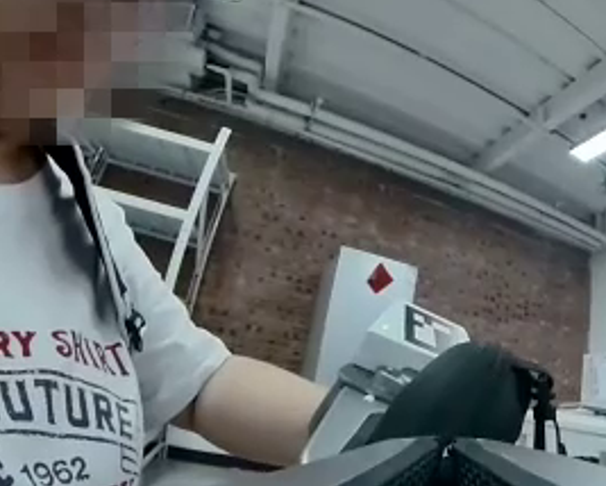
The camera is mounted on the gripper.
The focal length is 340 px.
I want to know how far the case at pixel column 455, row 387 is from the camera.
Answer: 0.11 meters
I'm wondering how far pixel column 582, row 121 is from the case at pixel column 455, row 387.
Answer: 3.03 meters
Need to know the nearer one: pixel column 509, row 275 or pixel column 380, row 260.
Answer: pixel column 380, row 260
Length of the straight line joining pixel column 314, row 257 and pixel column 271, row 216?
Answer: 0.48 meters
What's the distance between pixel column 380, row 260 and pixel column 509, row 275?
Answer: 1.74 meters
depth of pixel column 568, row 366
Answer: 2.81 meters
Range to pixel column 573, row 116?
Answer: 2.04 meters
